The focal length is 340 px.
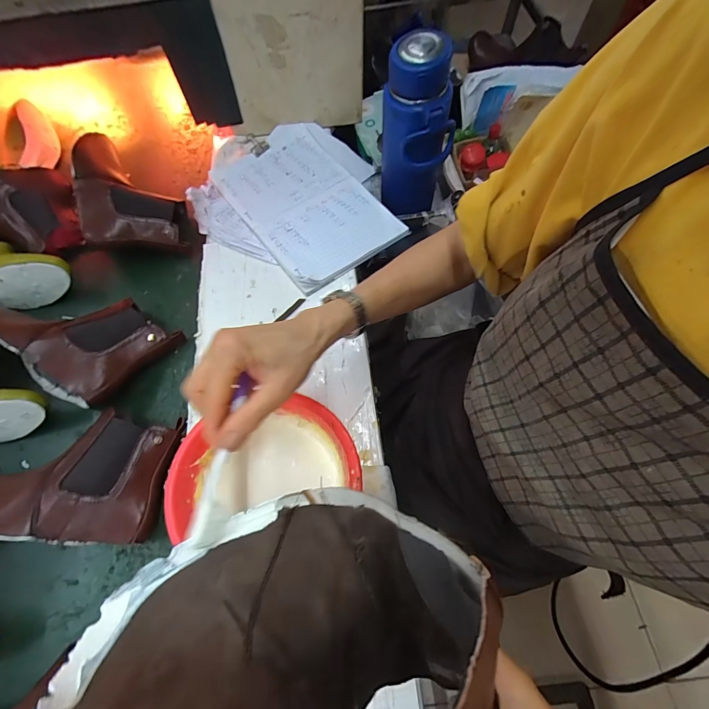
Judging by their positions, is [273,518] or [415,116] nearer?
[273,518]

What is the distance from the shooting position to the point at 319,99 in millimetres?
621

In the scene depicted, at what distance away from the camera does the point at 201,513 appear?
23.8cm

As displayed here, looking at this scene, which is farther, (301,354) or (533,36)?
(533,36)

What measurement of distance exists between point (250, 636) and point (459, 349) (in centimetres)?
40.0

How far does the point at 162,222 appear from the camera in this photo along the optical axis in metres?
0.552

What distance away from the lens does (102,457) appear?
1.276 feet

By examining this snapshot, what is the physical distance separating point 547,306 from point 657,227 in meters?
0.062

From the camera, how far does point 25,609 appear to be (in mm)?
387

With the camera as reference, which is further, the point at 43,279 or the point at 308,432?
the point at 43,279

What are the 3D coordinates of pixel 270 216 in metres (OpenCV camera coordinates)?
(-0.140, -0.228, 0.568)

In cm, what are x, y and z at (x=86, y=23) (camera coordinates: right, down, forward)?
(-38.6, -47.4, 48.4)

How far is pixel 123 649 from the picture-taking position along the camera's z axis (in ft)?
0.597

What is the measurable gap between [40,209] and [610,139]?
0.777m

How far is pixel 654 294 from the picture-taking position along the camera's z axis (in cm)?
19.1

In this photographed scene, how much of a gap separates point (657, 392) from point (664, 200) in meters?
0.097

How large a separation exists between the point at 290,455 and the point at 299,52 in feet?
2.041

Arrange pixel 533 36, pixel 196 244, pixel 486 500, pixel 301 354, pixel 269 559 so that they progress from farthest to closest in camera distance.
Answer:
pixel 533 36
pixel 196 244
pixel 486 500
pixel 301 354
pixel 269 559

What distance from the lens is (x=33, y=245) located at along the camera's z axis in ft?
1.892

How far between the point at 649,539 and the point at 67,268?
74.5cm

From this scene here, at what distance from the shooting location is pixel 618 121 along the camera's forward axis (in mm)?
197

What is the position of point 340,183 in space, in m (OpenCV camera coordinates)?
(-0.027, -0.298, 0.609)

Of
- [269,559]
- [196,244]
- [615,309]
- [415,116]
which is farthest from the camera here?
[196,244]
